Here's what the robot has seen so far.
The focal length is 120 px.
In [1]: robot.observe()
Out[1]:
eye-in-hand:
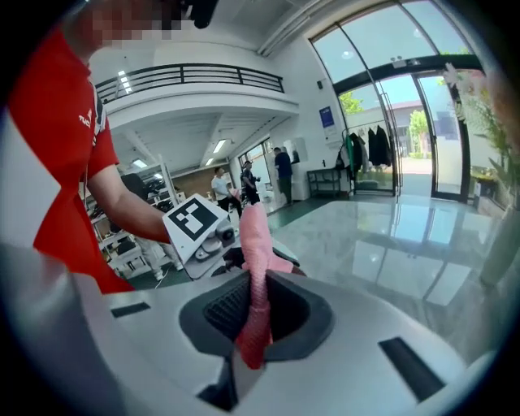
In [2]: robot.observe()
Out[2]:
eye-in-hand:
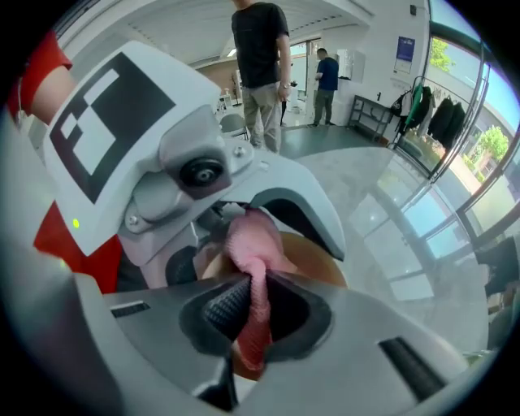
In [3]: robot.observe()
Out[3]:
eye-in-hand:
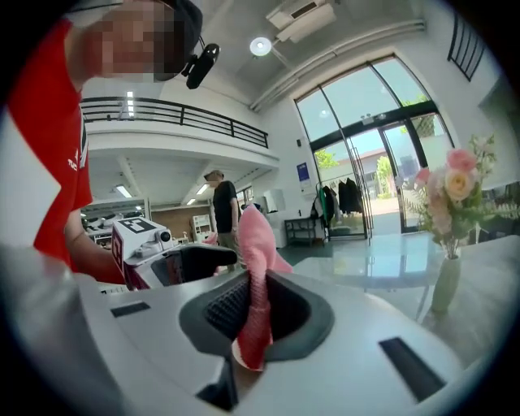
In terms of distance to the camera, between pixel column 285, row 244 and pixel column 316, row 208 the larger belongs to pixel column 285, row 244.
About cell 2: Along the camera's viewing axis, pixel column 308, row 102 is 2.53 m out.
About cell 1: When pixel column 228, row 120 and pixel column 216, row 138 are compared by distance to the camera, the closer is pixel column 228, row 120.
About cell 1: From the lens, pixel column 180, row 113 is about 1.55 m away.
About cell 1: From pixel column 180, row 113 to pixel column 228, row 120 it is 1.50 m.
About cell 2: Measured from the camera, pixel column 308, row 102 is 2.56 m away.
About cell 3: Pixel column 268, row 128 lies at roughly 3.82 m from the camera.
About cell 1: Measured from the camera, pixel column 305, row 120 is 2.73 m away.
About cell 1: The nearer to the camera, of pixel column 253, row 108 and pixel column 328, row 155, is pixel column 253, row 108.
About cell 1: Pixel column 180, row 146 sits 3.24 m from the camera.
